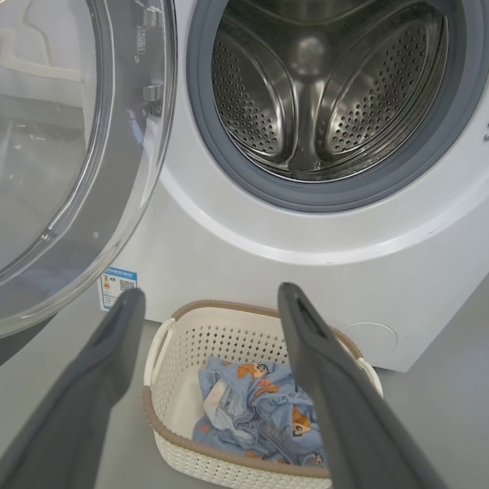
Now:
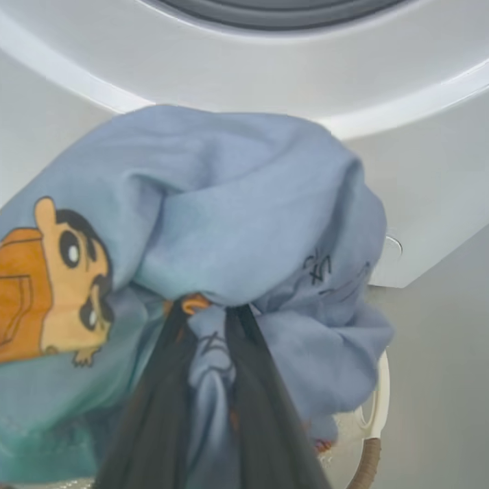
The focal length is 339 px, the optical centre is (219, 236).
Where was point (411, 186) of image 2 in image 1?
[395, 293]
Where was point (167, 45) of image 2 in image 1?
[261, 214]
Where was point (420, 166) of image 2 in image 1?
[397, 280]
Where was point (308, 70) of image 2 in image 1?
[330, 228]
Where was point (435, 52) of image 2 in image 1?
[393, 223]
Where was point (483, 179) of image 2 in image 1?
[439, 290]
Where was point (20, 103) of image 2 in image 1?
[184, 235]
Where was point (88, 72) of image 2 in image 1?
[220, 223]
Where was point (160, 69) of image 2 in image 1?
[256, 224]
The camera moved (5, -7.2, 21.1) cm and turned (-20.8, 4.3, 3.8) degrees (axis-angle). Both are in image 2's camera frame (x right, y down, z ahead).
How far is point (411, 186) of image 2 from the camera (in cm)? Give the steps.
Match in image 1: (395, 293)
Lens distortion: small
Without the rotation = (395, 293) rotated by (20.8, -4.3, -3.8) degrees = (365, 158)
Parallax in x = 365 − 411 = -46 px
Pixels from centre = 365 − 219 = 146 px
Depth = (focal length × move right − pixels from centre × move ahead) / parallax = (339 × 5 − 146 × 21.1) / (-46) = (1695 − 3080.6) / (-46) = -1385.6 / (-46) = 30.1 cm
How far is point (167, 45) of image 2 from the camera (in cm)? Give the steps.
Match in image 1: (261, 214)
Lens distortion: small
Without the rotation = (261, 214) rotated by (20.8, -4.3, -3.8) degrees = (232, 80)
Parallax in x = 232 − 167 = 65 px
Pixels from centre = 232 − 219 = 13 px
Depth = (focal length × move right − pixels from centre × move ahead) / parallax = (339 × 5 − 13 × 21.1) / 65 = (1695 − 274.3) / 65 = 1420.7 / 65 = 21.9 cm
